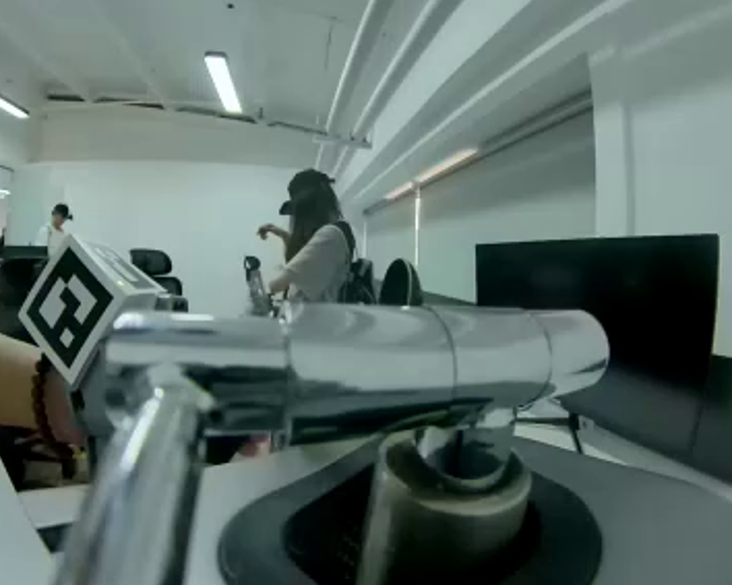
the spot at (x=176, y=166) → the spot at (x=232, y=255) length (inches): 56.4
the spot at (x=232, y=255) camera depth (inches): 152.9
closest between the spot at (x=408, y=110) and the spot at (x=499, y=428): spot at (x=499, y=428)
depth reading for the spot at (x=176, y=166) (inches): 146.8
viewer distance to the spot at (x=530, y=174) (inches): 45.2
